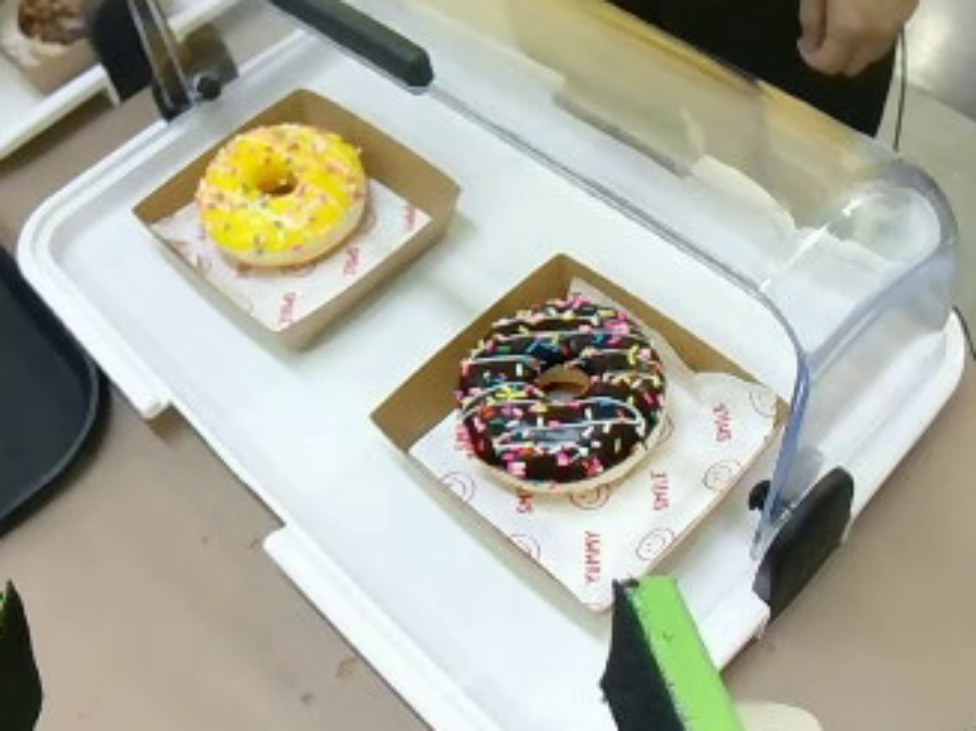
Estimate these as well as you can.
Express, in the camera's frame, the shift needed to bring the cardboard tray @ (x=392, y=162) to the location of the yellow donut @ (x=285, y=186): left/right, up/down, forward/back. Left: 0.058m, down: 0.014m, back: 0.012m.
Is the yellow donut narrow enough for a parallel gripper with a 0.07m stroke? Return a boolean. False
